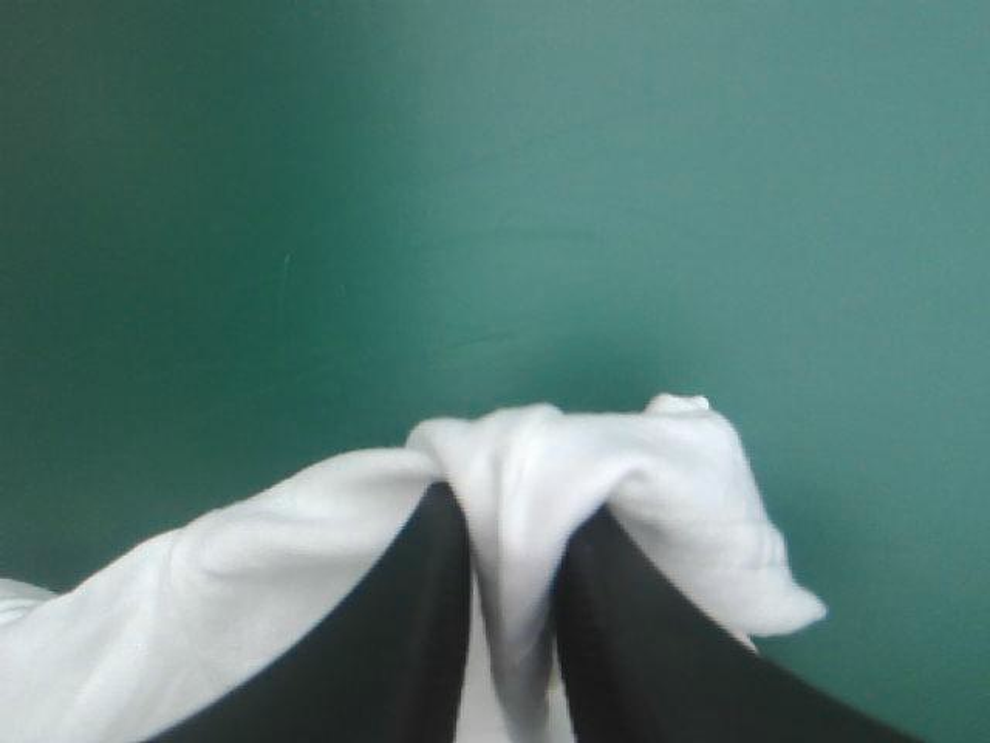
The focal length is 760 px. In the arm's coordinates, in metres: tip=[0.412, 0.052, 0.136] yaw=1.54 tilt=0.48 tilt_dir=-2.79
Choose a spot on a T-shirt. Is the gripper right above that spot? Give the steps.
T-shirt: at (542, 466)
Where the gripper would land: (502, 536)
Error right in the picture ~ 0.008 m
Error up in the picture ~ 0.013 m
Picture right, in the arm's axes = (cos(yaw), sin(yaw)) = (cos(1.54), sin(1.54)) = (0.031, 1.000)
Picture up, in the arm's axes = (-sin(yaw), cos(yaw)) = (-1.000, 0.031)
Move = error right * picture right + error up * picture up = 0.008 * (0.031, 1.000) + 0.013 * (-1.000, 0.031) = (-0.013, 0.008) m
Target = tip + move = (0.412, 0.052) + (-0.013, 0.008) = (0.399, 0.060) m
Distance to move = sqrt((-0.013)**2 + 0.008**2) = 0.015 m
Lined up (within 0.02 m)? 0.015 < 0.02, so yes
